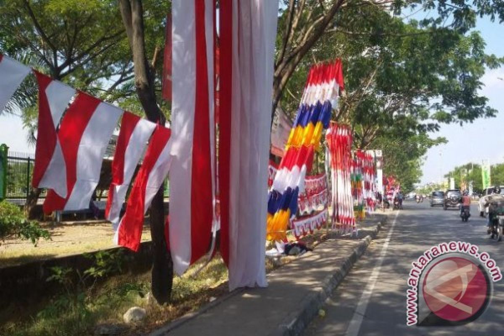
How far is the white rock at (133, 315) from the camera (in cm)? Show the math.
Opposite edges: (122, 317), (146, 312)
Real size ≈ 28.7 cm
Apparent size = √((146 − 122)² + (317 − 312)²) = 25 px
Focal length ≈ 500 px
Distance from the camera = focal length × real size / apparent size = 500 × 28.7 / 25 = 574.0 cm
